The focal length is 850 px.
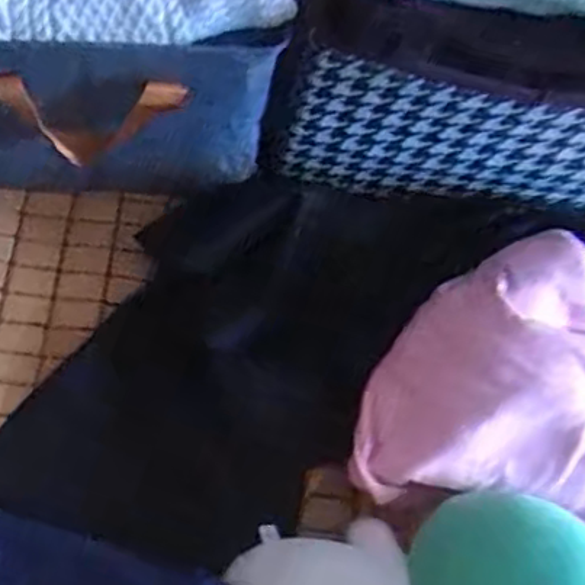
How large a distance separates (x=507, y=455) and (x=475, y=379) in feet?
0.154

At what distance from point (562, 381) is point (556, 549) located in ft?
0.323

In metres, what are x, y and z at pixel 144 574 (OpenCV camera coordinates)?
(-0.092, 0.171, 0.524)

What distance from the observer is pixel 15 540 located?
53.1 cm

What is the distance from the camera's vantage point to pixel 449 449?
21.07 inches

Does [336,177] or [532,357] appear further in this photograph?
[336,177]

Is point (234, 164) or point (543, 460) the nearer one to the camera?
point (543, 460)

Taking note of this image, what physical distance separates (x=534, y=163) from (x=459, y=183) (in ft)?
0.180

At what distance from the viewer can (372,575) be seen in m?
0.521

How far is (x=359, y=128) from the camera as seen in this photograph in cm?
59.9

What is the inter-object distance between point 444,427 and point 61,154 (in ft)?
1.008

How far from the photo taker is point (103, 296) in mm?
638

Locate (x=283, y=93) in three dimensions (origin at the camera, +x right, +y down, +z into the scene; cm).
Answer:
(-0.7, -13.8, 58.4)

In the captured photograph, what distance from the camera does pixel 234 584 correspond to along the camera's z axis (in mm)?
521

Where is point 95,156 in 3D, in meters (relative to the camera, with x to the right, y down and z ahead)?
(-0.135, -0.094, 0.566)

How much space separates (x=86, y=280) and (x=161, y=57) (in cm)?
19.6

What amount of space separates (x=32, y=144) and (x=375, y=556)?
34.8 cm

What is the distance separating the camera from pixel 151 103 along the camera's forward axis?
53.9cm

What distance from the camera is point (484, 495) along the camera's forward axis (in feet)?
1.735

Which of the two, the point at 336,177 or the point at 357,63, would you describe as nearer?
the point at 357,63

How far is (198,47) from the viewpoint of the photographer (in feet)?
1.715
